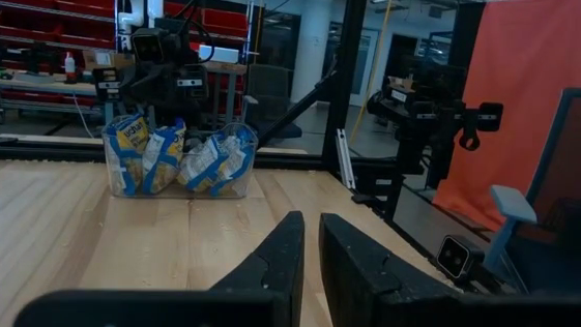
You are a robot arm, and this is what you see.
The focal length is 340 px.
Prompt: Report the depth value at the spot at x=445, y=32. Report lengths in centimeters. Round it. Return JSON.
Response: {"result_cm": 476}

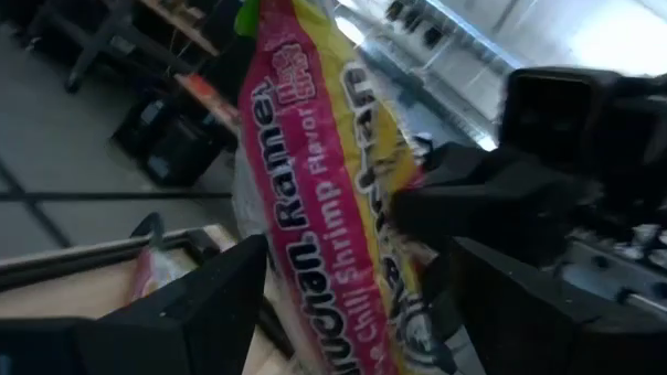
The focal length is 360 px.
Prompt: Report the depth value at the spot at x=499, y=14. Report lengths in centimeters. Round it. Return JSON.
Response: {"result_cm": 340}

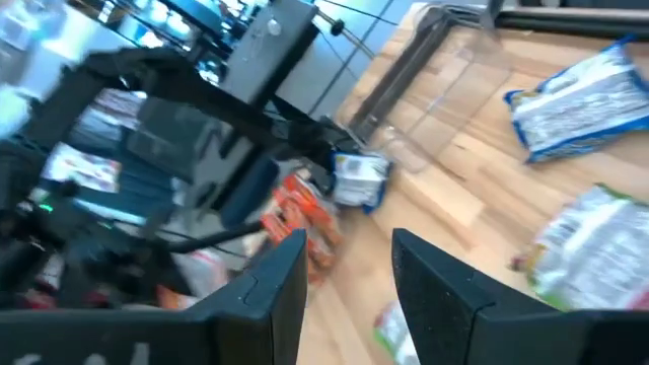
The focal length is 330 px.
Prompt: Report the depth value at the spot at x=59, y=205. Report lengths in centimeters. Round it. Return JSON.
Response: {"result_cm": 38}

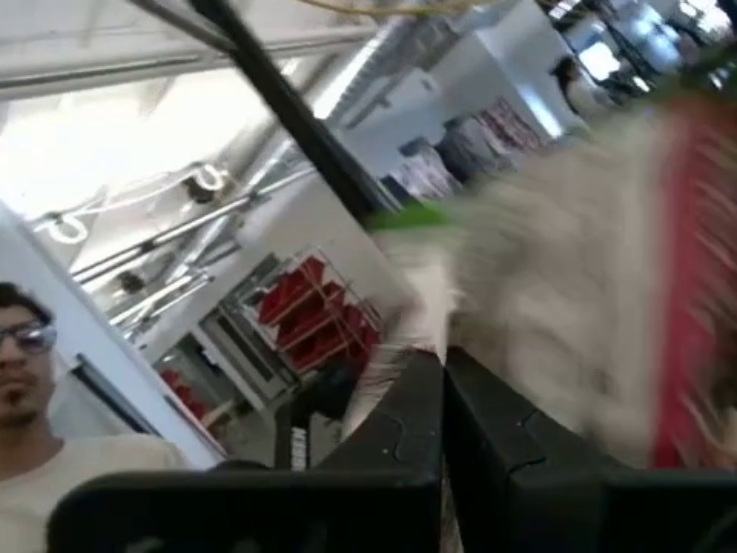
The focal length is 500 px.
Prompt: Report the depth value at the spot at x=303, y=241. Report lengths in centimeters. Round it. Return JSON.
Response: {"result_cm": 512}

